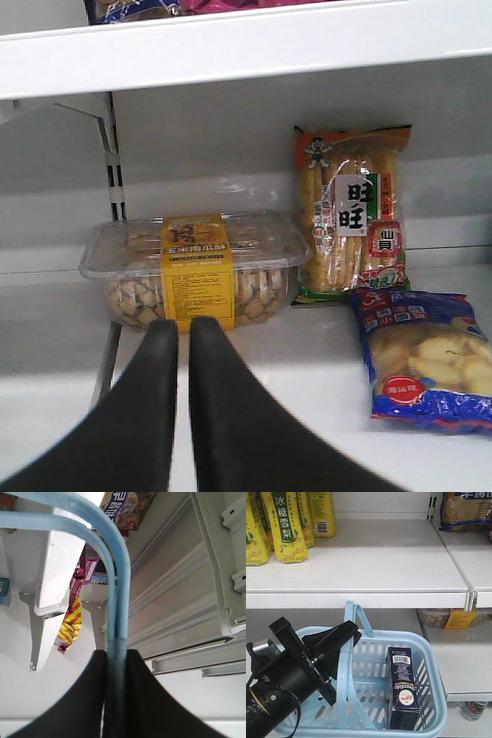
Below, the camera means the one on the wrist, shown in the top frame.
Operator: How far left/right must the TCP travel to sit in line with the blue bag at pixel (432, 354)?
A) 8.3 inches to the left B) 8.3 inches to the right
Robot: B
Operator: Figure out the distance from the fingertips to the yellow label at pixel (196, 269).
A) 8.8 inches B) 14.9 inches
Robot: B
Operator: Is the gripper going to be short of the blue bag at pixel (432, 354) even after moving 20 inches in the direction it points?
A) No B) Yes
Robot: A
